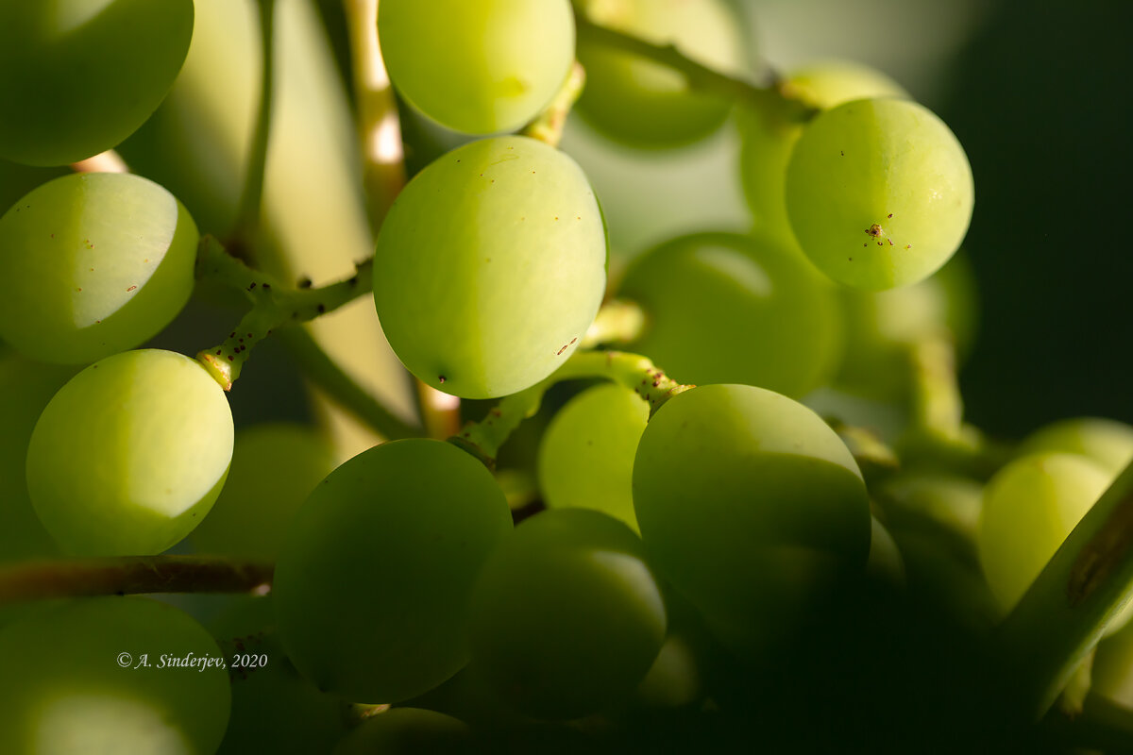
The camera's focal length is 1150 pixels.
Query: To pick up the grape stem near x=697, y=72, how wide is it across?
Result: 0.2 centimetres
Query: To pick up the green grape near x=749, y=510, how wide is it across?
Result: 1.6 centimetres
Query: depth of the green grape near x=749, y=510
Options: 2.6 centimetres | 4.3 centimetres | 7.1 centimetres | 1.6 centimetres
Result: 7.1 centimetres
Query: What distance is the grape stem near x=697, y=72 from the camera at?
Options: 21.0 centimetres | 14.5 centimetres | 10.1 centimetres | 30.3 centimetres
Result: 10.1 centimetres
